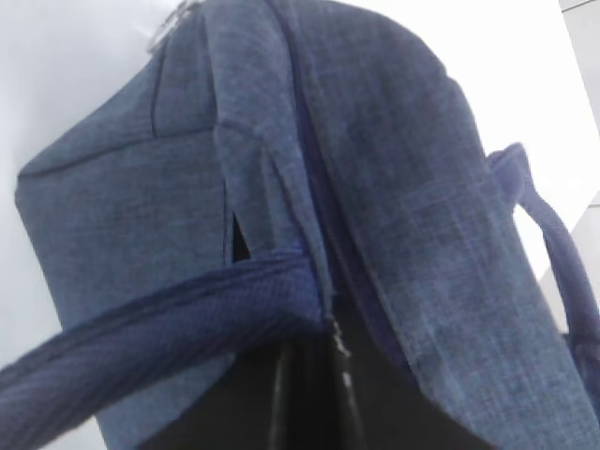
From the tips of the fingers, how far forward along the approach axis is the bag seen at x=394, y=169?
1.8 cm.
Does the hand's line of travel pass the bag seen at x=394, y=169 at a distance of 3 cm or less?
No.
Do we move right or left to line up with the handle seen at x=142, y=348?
Left.
